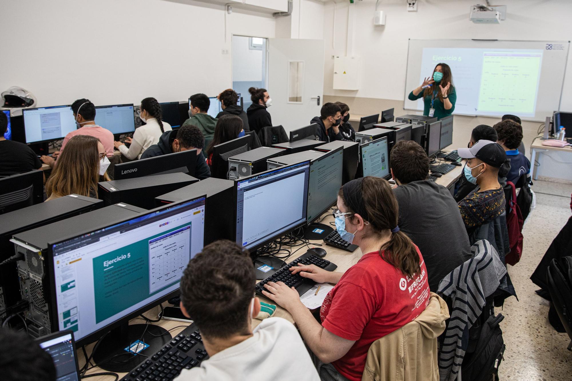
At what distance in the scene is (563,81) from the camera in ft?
21.5

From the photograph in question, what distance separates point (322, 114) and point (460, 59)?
3.92 metres

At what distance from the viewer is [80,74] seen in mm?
4871

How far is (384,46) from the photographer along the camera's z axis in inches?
305

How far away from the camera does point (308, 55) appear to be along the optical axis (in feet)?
24.1

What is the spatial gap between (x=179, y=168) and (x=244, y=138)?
92cm

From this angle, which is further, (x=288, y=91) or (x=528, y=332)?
(x=288, y=91)

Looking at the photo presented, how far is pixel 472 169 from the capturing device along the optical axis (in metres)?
2.87

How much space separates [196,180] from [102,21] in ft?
12.7

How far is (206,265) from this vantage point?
3.38 ft

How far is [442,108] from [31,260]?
5332mm

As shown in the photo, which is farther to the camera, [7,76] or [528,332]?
[7,76]

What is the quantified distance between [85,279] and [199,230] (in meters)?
0.45

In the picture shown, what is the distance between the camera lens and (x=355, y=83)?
8023mm

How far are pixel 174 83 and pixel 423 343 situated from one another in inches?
204

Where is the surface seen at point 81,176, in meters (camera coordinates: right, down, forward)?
(-1.10, -0.08, 2.38)

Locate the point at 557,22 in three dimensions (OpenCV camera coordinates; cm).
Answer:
(396, -245, 643)

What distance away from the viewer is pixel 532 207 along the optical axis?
3.67 metres

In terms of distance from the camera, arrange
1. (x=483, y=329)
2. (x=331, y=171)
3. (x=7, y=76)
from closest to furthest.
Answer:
(x=483, y=329)
(x=331, y=171)
(x=7, y=76)

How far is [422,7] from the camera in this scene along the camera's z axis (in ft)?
23.9

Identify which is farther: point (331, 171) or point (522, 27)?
point (522, 27)

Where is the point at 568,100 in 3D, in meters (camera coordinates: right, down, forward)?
(4.22, -1.34, 6.58)

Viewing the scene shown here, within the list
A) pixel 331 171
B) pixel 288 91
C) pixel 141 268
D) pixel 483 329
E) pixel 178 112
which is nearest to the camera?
pixel 141 268
